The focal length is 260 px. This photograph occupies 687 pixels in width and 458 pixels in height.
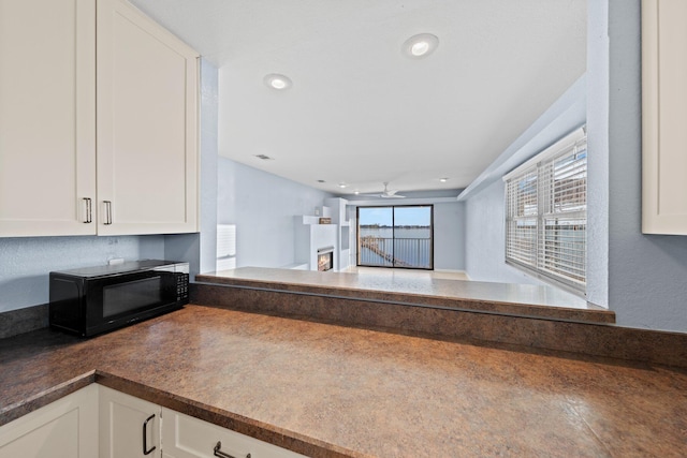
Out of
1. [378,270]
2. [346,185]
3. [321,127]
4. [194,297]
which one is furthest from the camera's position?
[378,270]

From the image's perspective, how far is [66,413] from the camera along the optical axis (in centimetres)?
83

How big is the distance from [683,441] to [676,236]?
67 centimetres

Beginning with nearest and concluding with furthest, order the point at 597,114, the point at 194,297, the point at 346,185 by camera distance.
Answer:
the point at 597,114 < the point at 194,297 < the point at 346,185

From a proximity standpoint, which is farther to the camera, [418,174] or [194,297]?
[418,174]

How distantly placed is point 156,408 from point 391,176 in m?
4.80

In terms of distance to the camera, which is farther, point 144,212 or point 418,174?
point 418,174

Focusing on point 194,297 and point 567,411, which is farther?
point 194,297

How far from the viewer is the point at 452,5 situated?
1.18 m

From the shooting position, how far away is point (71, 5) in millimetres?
1021

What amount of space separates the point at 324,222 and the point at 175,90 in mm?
5230

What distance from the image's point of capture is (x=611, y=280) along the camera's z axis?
962 mm

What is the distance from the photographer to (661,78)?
0.80m

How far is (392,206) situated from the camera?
8.37 m

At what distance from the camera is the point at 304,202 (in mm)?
6273

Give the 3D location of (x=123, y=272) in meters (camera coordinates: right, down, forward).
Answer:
(-1.03, 0.21, 1.24)

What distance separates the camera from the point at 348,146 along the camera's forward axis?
10.6 feet

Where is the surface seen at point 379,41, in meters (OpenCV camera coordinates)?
(0.19, -1.00, 1.40)

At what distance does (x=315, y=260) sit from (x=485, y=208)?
145 inches

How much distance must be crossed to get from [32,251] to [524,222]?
4.26 meters

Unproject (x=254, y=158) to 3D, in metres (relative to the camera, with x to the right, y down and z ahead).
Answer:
(-1.27, -1.02, 3.79)

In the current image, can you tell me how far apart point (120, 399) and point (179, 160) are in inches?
44.9

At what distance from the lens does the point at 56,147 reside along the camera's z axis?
39.4 inches
